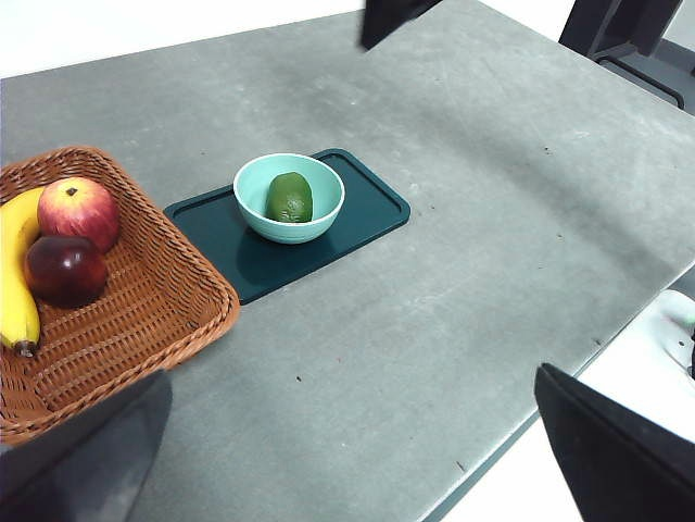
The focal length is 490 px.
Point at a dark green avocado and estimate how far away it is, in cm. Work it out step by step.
Location: (288, 197)
Opposite edges: (267, 197), (312, 197)
Size in the image = 312 - 267 = 45 px
Physical size ≈ 4.9 cm
Distance from the camera = focal length · physical size / size in the image = 490 · 4.9 / 45 = 53.4 cm
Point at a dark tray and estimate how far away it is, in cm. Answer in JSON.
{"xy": [368, 206], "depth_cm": 61.8}
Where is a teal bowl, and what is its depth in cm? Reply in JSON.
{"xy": [248, 179], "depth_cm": 54.6}
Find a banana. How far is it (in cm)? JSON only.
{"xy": [14, 273], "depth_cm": 42.9}
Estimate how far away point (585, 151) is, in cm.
77.7
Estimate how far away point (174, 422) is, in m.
0.410
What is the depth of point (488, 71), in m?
0.915
